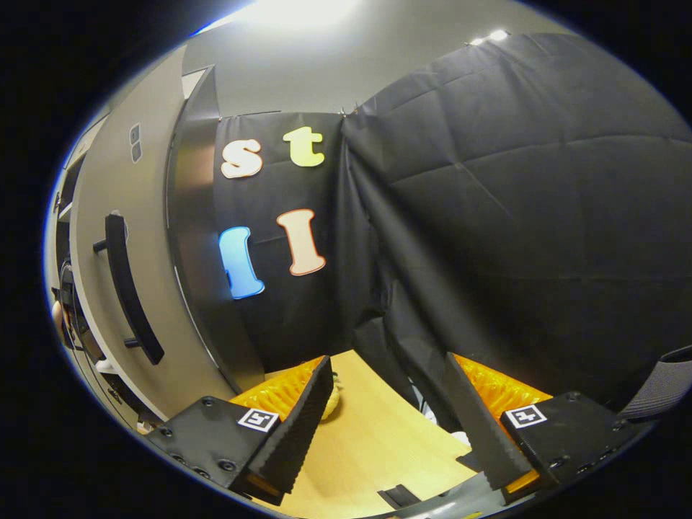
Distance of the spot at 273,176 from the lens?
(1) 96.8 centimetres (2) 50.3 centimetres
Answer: 1
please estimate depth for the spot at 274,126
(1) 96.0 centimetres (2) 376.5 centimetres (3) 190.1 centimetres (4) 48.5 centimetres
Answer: 1
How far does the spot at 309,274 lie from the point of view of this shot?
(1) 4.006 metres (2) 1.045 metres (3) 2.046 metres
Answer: 2
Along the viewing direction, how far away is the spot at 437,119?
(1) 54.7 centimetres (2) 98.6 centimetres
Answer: 1
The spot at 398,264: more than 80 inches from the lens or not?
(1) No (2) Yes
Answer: 1
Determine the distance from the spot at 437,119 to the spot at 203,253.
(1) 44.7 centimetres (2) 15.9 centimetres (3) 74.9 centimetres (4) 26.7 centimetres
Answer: 3
